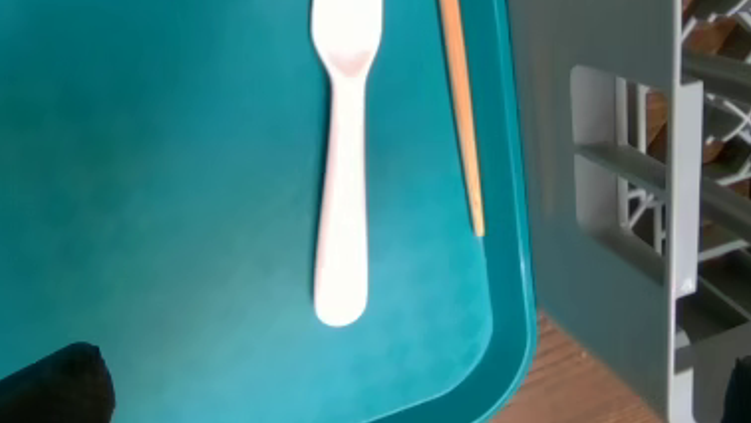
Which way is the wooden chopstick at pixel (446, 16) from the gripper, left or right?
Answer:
Looks like right.
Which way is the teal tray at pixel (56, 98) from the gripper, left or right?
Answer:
Looks like left.
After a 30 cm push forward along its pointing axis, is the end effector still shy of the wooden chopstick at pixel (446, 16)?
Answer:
no
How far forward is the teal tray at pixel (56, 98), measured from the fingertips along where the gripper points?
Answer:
5.0 in or so.
